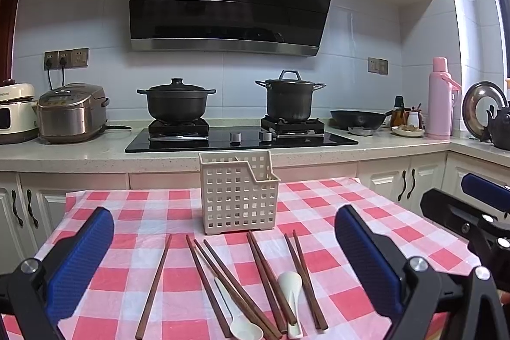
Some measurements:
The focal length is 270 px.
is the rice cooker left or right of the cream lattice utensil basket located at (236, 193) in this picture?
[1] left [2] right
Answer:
[1] left
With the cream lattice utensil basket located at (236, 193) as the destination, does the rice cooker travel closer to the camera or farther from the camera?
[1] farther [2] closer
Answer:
[2] closer
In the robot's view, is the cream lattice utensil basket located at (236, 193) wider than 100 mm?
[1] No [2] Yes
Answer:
[2] Yes
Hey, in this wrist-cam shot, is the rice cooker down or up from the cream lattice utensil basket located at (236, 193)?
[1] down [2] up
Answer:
[2] up
